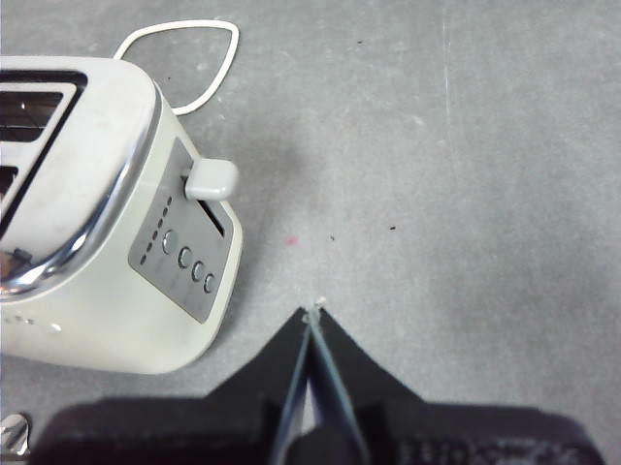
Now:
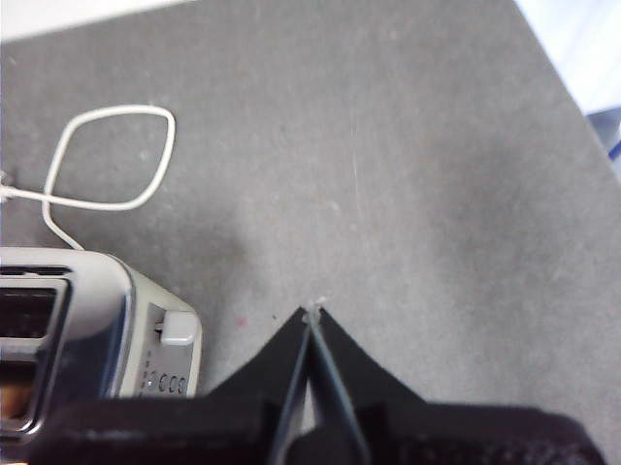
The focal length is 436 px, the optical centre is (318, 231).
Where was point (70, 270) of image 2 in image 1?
[82, 75]
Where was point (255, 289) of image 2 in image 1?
[312, 205]
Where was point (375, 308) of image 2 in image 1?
[466, 236]
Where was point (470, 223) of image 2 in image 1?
[599, 144]
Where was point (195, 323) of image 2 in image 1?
[231, 174]
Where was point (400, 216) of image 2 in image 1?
[503, 133]
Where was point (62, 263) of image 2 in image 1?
[74, 68]
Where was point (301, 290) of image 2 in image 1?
[369, 209]
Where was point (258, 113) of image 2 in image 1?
[333, 27]
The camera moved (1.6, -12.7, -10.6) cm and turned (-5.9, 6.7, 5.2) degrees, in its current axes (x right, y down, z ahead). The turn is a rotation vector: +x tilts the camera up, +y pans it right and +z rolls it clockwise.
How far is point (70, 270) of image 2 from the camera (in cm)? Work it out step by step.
In image 1: (82, 75)
Lens distortion: small
Without the rotation = (82, 75) rotated by (5.9, -6.7, -5.2) degrees = (-19, 35)
Parallax in y = 35 - 270 = -235 px
Pixels from centre = 35 - 231 = -196 px
Depth = (focal length * move down - pixels from centre * move ahead) / parallax = (436 * (-12.7) - (-196) * (-10.6)) / (-235) = (-5537.2 - 2077.6) / (-235) = -7614.8 / (-235) = 32.4 cm
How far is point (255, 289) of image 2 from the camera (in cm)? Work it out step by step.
In image 1: (312, 205)
Lens distortion: small
Without the rotation = (312, 205) rotated by (5.9, -6.7, -5.2) degrees = (256, 162)
Parallax in y = 162 - 289 = -127 px
Pixels from centre = 162 - 231 = -69 px
Depth = (focal length * move down - pixels from centre * move ahead) / parallax = (436 * (-12.7) - (-69) * (-10.6)) / (-127) = (-5537.2 - 731.4) / (-127) = -6268.6 / (-127) = 49.4 cm
